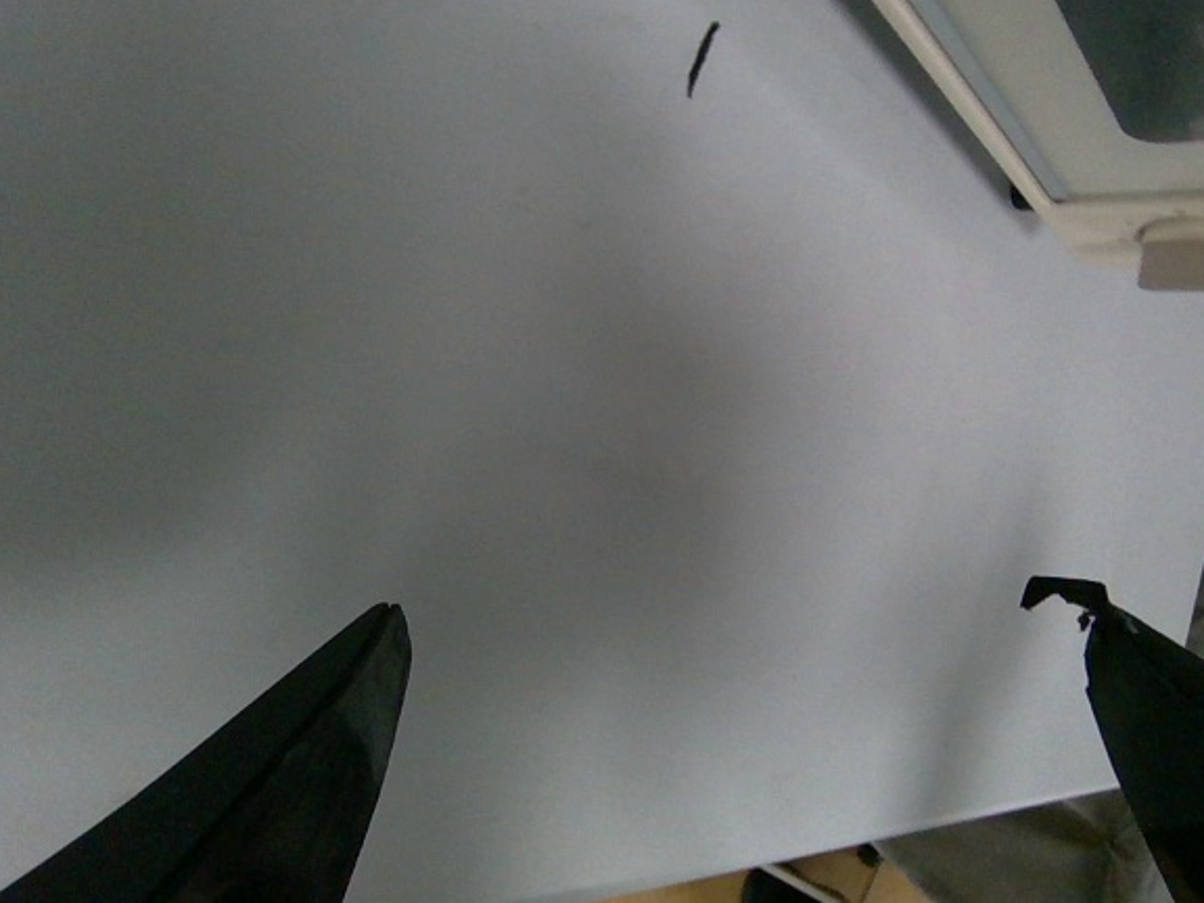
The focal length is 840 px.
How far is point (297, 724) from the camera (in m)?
0.08
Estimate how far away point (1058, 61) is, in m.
0.22
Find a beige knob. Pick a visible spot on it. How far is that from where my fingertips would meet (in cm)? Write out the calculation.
Where the fingertips would meet: at (728, 610), depth ≈ 10.2 cm
Beige knob: at (1194, 251), depth ≈ 27.6 cm
Forward = object depth − fingertip depth = 27.6 − 10.2 = 17.4 cm
Right of the fingertips ≈ 17.1 cm
Down from the fingertips ≈ -8.2 cm
Total distance = √(forward² + right² + down²) = √(17.4² + 17.1² + (-8.2)²) = 25.7 cm
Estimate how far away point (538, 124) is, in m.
0.18
